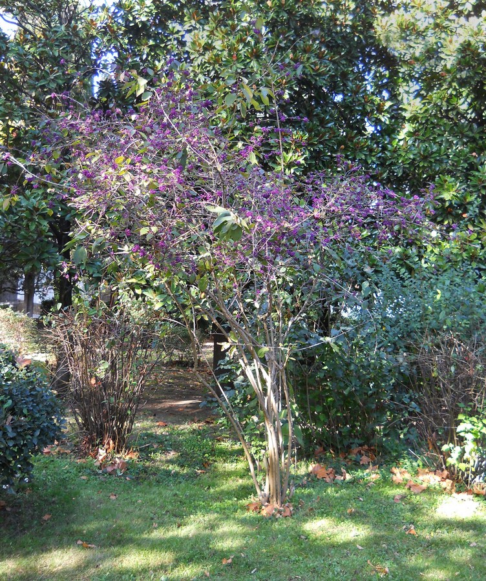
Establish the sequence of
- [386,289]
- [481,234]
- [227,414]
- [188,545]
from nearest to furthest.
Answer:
[188,545]
[227,414]
[386,289]
[481,234]

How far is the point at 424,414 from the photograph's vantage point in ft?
15.4

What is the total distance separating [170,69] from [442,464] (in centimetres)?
398

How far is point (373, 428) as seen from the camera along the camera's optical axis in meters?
5.13

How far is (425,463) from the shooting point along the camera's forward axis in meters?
4.80

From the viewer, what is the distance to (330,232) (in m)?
3.78

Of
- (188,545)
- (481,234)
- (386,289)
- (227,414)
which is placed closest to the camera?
(188,545)

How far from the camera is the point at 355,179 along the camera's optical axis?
4340mm

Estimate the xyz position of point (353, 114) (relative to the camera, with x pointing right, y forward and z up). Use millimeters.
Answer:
(1482, 7121, 2356)

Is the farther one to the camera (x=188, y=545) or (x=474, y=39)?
(x=474, y=39)

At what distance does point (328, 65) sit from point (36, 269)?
4.50 metres

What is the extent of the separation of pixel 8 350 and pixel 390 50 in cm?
609

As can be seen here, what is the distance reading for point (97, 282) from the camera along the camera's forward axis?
6559 mm

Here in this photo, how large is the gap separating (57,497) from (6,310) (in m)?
4.50

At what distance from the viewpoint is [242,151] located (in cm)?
358

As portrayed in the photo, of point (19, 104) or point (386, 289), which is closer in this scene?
point (386, 289)

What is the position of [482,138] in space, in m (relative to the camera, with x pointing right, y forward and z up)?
(3.16, 7.04, 2.01)

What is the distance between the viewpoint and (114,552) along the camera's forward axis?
3434 millimetres

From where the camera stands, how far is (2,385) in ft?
11.9

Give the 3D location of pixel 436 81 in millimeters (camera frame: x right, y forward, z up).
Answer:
(2558, 7035, 2771)

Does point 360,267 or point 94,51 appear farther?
point 94,51

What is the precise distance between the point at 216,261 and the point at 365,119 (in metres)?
4.52

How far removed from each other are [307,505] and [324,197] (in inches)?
93.3
